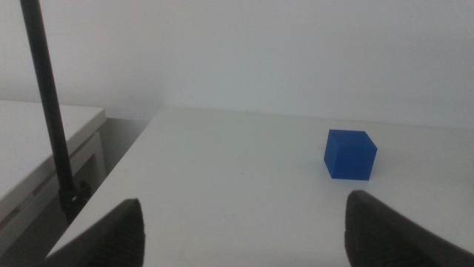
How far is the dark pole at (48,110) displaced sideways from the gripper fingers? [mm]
Roughly 248 mm to the left.
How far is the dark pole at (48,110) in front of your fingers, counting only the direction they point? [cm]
32.0 cm.
